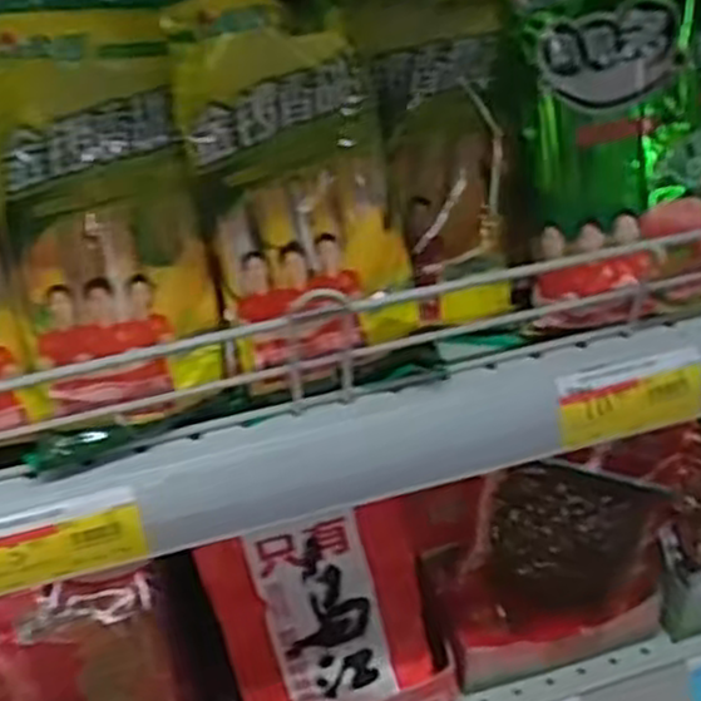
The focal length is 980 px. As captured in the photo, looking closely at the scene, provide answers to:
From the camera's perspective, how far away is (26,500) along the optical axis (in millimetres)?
441

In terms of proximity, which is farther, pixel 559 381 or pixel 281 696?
pixel 281 696

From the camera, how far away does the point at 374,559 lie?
0.630 metres

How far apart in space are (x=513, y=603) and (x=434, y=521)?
0.084 m

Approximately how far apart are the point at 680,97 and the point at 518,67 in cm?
8.0

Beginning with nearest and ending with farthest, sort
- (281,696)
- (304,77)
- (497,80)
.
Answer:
1. (304,77)
2. (497,80)
3. (281,696)

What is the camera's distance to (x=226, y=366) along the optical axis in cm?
47.1

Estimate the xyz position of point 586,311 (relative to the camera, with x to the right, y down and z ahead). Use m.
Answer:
(0.119, -0.020, 0.492)

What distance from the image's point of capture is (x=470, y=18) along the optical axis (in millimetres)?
481

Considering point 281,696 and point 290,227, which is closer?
point 290,227

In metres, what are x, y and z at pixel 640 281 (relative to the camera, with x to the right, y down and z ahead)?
(0.149, -0.035, 0.503)

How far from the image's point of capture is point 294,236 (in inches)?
17.51

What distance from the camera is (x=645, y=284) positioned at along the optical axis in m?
0.504

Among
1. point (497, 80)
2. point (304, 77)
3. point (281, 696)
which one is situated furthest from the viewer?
point (281, 696)

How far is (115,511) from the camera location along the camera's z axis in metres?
0.445

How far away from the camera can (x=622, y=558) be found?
0.703 m

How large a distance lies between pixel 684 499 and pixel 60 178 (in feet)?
1.679

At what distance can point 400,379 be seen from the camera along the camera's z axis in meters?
0.482

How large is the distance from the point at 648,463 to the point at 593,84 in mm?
327

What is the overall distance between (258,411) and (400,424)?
77 millimetres

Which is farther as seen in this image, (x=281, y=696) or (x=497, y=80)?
(x=281, y=696)

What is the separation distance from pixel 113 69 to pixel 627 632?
530 mm

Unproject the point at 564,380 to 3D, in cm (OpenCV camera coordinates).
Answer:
(10.8, 1.5, 49.0)
